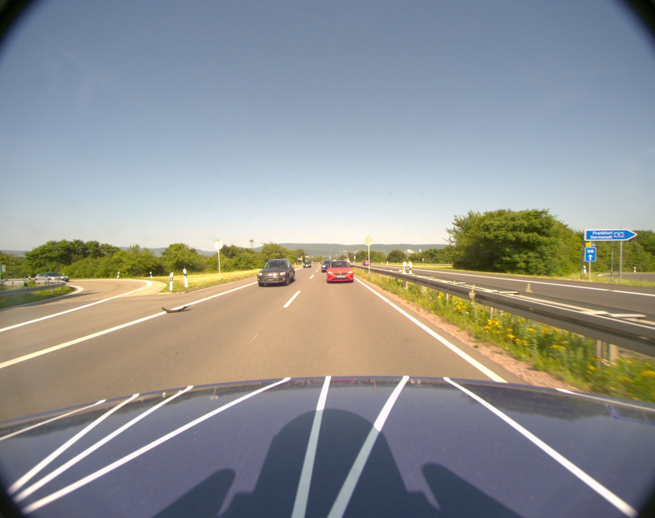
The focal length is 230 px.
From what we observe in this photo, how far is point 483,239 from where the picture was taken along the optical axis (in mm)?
28502

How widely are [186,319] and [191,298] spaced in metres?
5.01

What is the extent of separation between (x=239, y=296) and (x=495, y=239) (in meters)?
25.2

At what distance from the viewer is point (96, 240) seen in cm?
5967

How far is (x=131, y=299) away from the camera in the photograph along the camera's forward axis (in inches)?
463

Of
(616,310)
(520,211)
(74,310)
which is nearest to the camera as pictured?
(616,310)

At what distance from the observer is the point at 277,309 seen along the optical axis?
7857 millimetres

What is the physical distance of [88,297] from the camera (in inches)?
563

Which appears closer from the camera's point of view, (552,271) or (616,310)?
(616,310)

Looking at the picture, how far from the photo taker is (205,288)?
14.4 metres

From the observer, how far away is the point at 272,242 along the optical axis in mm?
73374

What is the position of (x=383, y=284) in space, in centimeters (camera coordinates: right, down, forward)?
(303, 124, 1272)

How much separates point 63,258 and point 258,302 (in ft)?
252

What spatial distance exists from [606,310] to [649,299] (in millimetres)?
3807

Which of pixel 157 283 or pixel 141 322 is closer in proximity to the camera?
pixel 141 322

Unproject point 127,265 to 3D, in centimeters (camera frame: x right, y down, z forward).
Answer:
(-4119, 92, 4712)

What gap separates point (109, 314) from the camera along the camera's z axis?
327 inches

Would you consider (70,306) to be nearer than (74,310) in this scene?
No

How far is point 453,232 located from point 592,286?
34428 millimetres

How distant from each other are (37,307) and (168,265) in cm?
4698

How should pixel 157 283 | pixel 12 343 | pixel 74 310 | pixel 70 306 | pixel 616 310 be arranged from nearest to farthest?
pixel 12 343 → pixel 616 310 → pixel 74 310 → pixel 70 306 → pixel 157 283

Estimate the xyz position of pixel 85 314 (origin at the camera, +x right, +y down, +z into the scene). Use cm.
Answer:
(-884, 193, 835)

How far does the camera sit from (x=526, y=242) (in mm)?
23044
